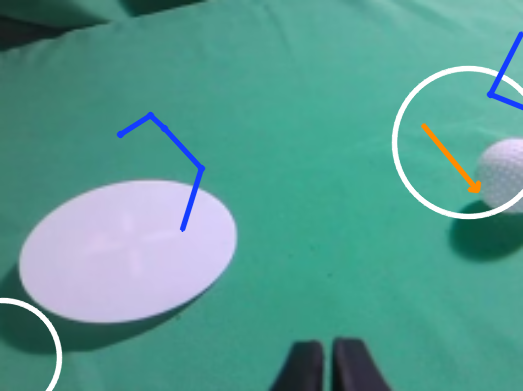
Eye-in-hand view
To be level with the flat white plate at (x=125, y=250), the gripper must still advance 21.7 centimeters.
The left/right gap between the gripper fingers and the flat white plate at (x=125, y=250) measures 11.5 centimeters to the left.
